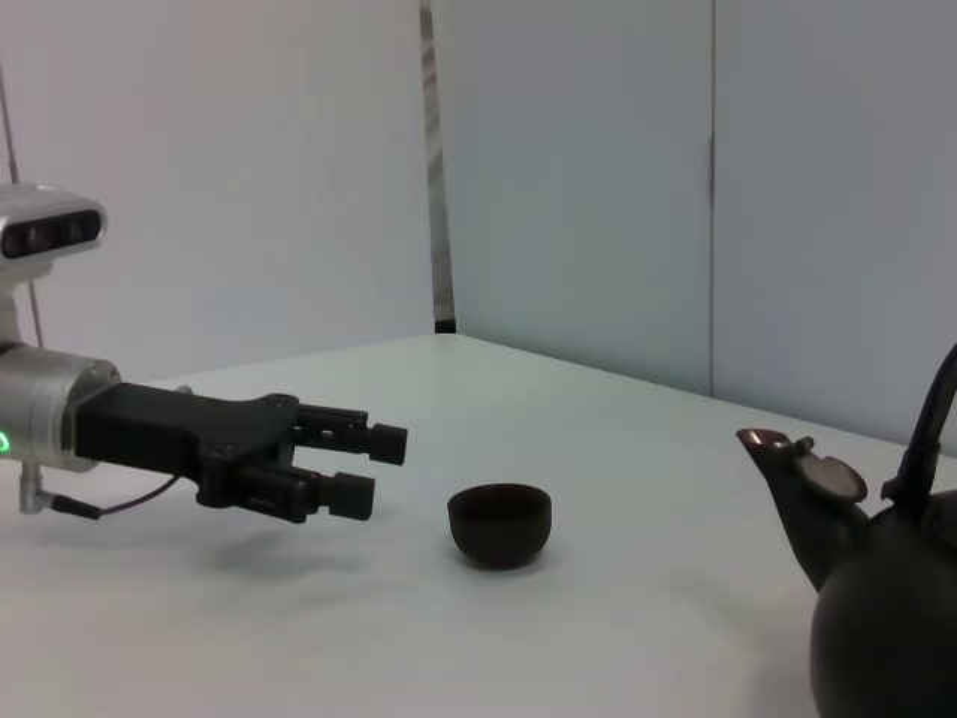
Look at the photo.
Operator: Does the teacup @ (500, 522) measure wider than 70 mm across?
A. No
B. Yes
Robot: A
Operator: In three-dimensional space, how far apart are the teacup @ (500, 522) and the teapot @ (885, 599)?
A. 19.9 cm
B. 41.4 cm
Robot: A
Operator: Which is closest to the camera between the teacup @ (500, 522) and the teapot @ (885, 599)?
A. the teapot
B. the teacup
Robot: A
